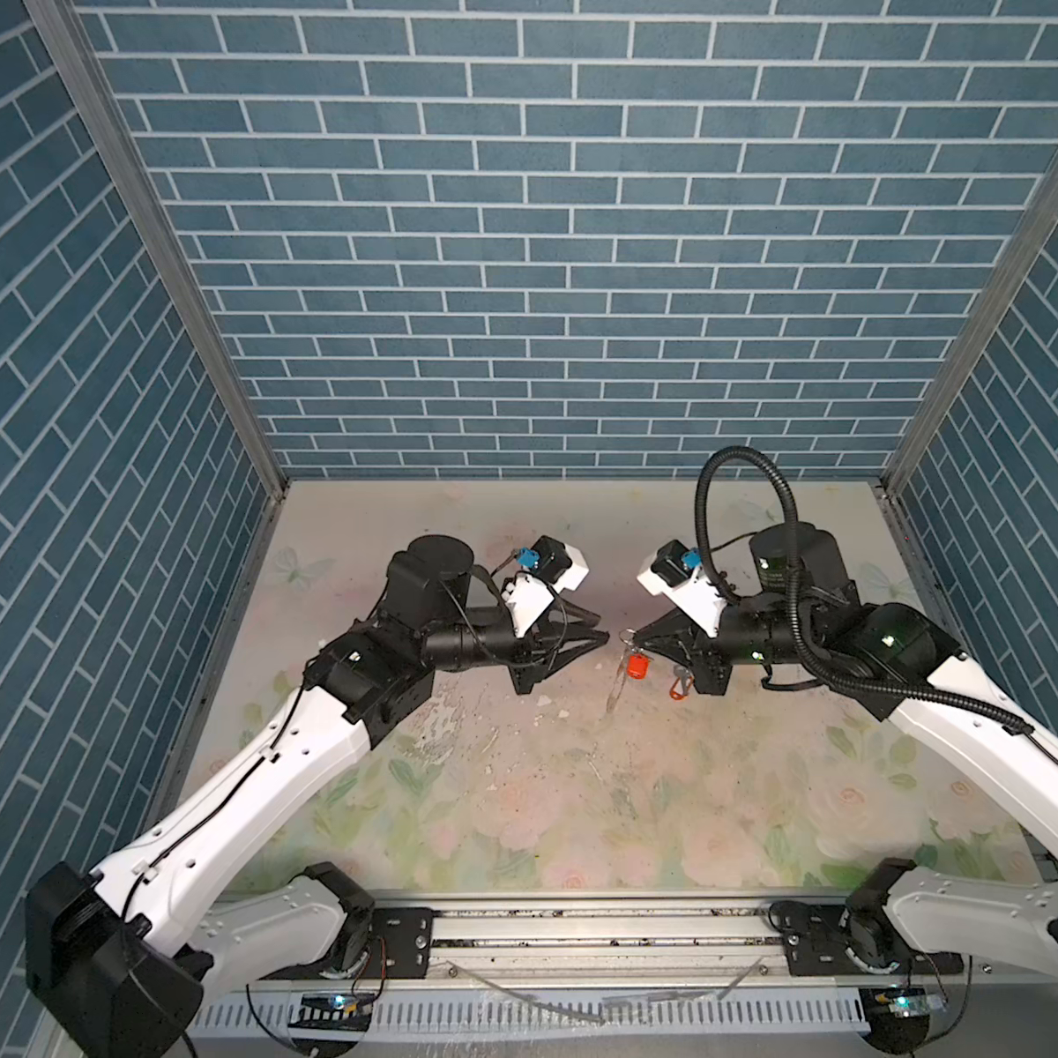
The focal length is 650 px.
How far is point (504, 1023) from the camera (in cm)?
70.6
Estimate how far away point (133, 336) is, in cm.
86.2
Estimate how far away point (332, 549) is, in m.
1.130
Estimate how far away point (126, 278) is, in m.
0.848
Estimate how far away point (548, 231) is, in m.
0.903
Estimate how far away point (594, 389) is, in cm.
111.4
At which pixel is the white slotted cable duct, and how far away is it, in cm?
(393, 1016), 71.3 cm
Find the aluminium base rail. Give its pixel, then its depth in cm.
(609, 939), 76.6 cm
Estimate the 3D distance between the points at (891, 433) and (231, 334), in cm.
114.7
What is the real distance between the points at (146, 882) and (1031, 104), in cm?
118.3
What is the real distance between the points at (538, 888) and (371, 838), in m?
0.221
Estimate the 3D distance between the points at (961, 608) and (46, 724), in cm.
128.5
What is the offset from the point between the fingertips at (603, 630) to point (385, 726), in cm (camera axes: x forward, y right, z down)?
-13.6, -18.7, 5.9
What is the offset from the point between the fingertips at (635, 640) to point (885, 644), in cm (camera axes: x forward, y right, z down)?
-19.7, 17.0, -2.7
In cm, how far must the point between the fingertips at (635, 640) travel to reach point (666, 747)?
29.2
